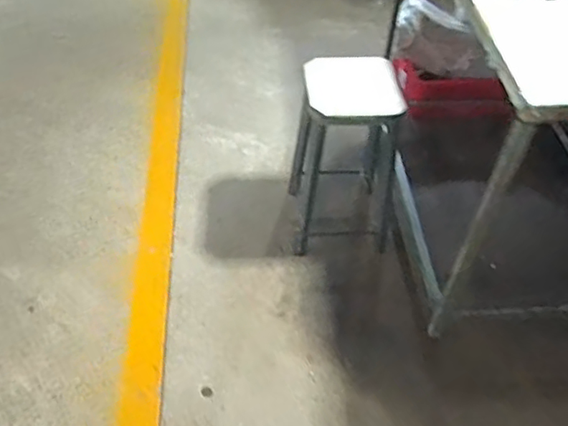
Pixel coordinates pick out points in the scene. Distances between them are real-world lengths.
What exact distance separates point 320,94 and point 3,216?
46.27 inches

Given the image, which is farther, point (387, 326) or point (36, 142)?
point (36, 142)

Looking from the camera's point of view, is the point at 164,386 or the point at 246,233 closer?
the point at 164,386

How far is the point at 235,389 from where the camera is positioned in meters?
1.523

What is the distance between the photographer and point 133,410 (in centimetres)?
148.2

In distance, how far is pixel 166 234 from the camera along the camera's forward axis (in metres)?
1.922

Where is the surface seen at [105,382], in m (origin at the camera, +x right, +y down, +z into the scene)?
(-0.481, 0.456, 1.536)

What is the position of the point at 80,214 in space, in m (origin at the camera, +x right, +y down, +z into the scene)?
(-0.688, 0.006, 1.922)

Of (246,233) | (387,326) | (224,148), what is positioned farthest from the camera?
(224,148)

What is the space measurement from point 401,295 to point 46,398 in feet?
3.392

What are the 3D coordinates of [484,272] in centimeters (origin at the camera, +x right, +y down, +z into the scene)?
(63.0, 18.6, 175.8)

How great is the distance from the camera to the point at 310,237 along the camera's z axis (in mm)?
1815

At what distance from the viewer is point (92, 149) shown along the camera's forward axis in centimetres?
216.2

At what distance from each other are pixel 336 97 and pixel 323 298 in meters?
0.617

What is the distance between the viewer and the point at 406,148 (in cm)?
205.9

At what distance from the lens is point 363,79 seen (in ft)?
5.048

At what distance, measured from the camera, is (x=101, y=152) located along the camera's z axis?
216.2 centimetres

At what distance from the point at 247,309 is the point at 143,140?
3.062 feet

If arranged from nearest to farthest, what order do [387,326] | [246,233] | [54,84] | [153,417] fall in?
[153,417], [387,326], [246,233], [54,84]

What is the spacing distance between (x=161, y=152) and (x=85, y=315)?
758mm

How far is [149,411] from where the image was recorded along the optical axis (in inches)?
58.37

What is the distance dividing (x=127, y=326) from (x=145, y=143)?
863mm

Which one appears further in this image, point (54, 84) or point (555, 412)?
point (54, 84)
